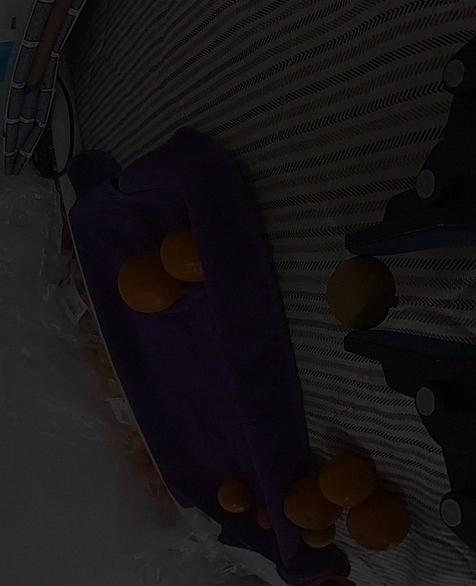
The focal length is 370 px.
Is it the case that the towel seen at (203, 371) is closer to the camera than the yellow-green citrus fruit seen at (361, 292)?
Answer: No
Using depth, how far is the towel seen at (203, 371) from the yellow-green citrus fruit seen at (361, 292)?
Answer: Around 192 mm
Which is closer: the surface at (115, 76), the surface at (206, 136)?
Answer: The surface at (206, 136)
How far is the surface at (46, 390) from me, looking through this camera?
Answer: Around 451 mm
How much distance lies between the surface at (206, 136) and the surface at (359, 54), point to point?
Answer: Around 97 mm
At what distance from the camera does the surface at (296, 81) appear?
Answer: Around 141 mm
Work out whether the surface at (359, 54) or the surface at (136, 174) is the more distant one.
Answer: The surface at (136, 174)
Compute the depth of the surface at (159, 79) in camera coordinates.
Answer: Around 209 mm
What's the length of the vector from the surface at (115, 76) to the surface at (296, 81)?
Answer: Around 184 mm
